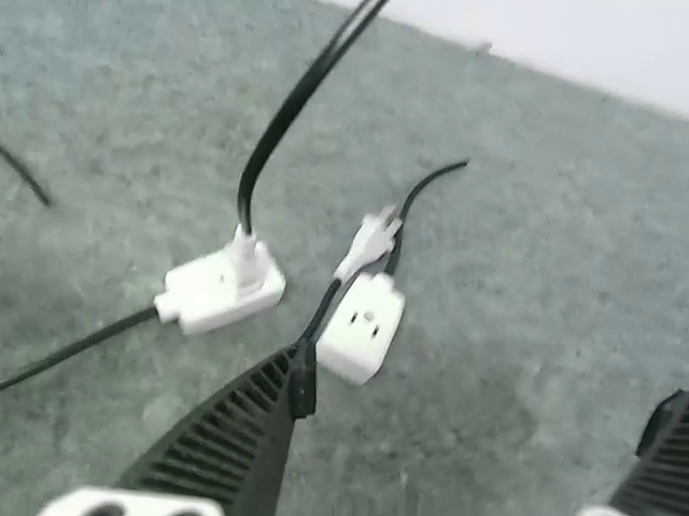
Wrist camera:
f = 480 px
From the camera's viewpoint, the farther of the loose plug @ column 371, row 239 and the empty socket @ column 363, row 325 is the loose plug.
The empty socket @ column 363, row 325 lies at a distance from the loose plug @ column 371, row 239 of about 5.6 centimeters.
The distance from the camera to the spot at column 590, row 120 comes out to 44.6 centimeters.
